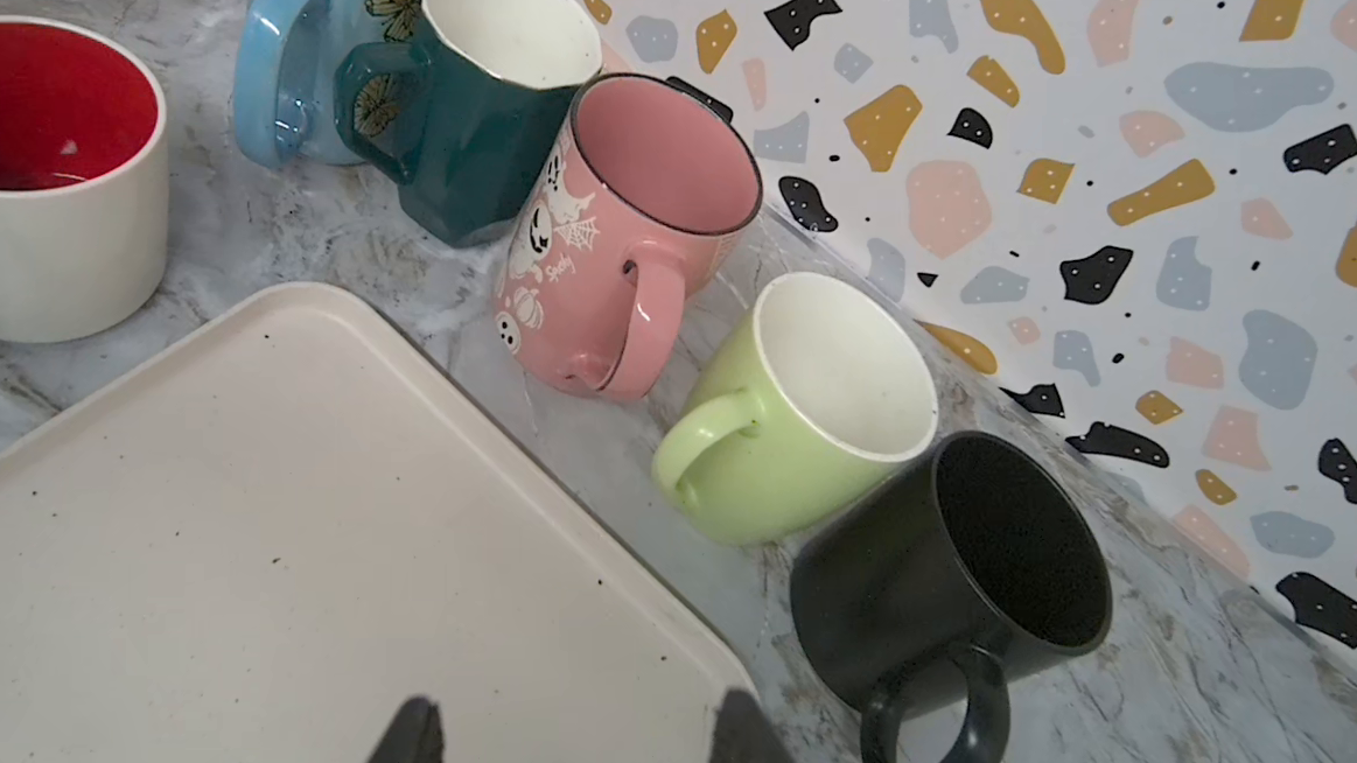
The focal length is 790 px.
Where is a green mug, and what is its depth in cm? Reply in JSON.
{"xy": [825, 441], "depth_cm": 28.1}
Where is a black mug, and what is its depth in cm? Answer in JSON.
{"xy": [958, 581], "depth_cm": 27.6}
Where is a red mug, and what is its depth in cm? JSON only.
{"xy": [662, 159], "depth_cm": 35.5}
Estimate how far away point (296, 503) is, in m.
0.30
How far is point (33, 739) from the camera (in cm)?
23.0
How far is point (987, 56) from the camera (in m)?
0.45
